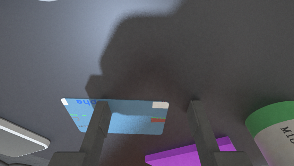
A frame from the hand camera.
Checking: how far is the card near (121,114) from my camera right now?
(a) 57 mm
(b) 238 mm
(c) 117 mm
(c) 117 mm
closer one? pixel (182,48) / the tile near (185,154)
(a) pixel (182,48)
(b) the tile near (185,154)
(a) pixel (182,48)
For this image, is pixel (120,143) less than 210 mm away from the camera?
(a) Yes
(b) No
(a) Yes
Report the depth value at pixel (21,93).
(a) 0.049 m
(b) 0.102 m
(b) 0.102 m
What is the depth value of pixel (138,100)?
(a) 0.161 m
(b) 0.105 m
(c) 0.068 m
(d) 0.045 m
(b) 0.105 m
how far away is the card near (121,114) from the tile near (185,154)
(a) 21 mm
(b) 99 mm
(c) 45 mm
(b) 99 mm
